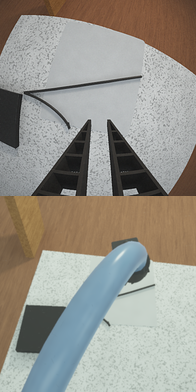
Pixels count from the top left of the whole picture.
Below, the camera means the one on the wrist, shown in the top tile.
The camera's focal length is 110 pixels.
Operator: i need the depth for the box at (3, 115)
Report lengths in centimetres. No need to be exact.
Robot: 24 cm.
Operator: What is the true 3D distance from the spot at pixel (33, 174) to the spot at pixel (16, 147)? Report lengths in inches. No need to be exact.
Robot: 5 in.
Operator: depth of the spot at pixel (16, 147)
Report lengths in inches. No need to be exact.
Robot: 10 in.
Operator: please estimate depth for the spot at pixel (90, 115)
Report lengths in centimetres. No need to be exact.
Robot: 28 cm.
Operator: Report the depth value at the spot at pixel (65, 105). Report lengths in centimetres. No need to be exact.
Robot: 27 cm.
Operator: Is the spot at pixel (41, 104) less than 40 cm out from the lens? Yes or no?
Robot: Yes.
